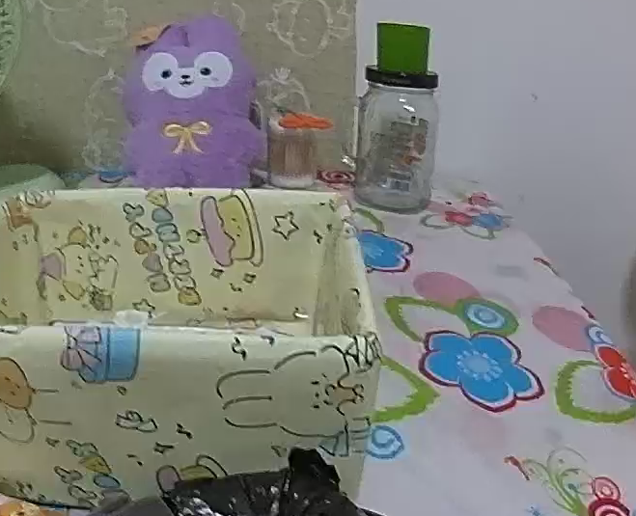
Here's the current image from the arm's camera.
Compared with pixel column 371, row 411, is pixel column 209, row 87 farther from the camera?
yes
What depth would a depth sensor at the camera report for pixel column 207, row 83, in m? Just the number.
0.580
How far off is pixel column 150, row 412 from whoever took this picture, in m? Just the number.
0.204
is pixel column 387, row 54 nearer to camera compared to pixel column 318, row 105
yes
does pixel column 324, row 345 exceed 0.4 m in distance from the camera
no
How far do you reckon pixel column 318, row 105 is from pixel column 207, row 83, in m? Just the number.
0.162
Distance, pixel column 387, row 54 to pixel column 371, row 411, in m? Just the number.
0.427
